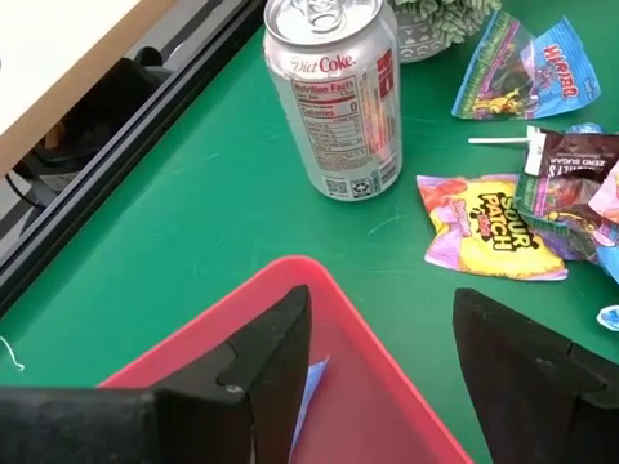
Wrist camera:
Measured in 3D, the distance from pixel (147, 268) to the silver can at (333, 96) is 7.1 inches.
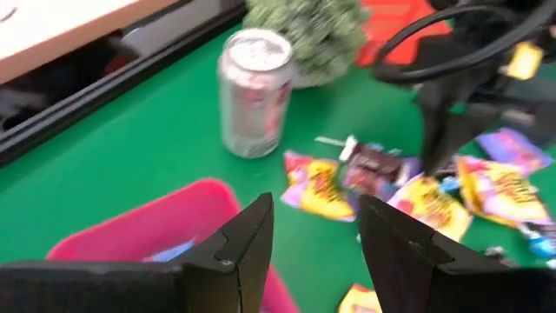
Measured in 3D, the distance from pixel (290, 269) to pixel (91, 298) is 9.5 inches.
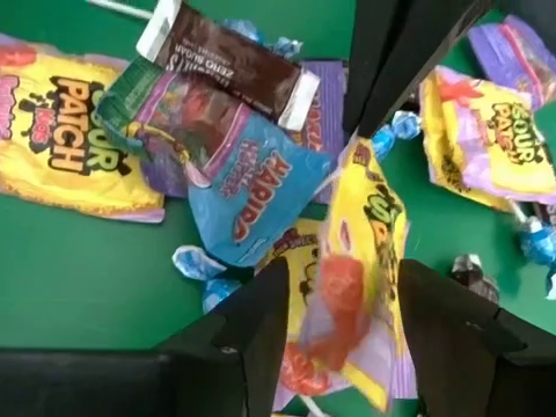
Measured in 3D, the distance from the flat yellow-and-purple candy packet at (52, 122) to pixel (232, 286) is 3.5 inches.
